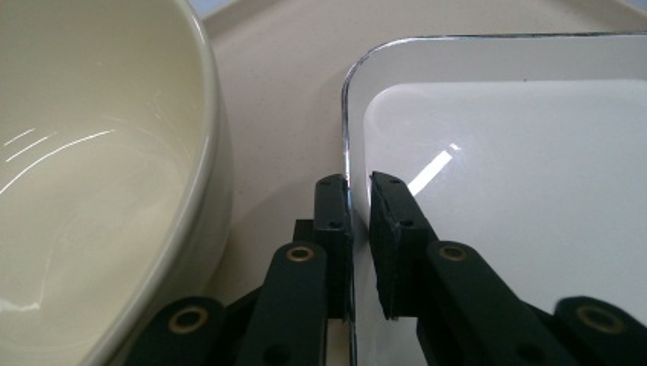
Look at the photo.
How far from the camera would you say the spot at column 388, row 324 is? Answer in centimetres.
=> 9.0
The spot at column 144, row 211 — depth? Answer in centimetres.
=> 12.1
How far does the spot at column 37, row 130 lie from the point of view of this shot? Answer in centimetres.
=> 13.0
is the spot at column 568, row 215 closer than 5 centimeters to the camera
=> No.
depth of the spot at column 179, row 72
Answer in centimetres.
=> 9.8
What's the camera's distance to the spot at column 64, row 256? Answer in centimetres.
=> 11.5
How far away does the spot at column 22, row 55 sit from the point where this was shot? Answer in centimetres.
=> 10.3
